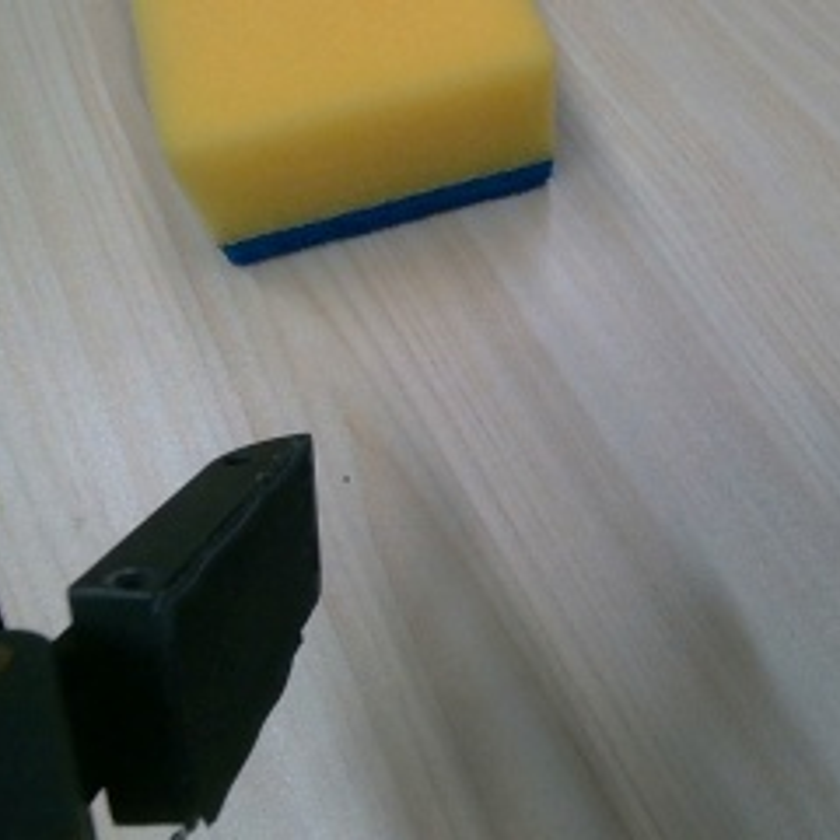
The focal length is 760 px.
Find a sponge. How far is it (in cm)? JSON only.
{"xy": [355, 113], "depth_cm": 12.9}
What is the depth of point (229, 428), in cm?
14.3
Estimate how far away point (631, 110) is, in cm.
17.0
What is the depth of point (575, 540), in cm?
13.6
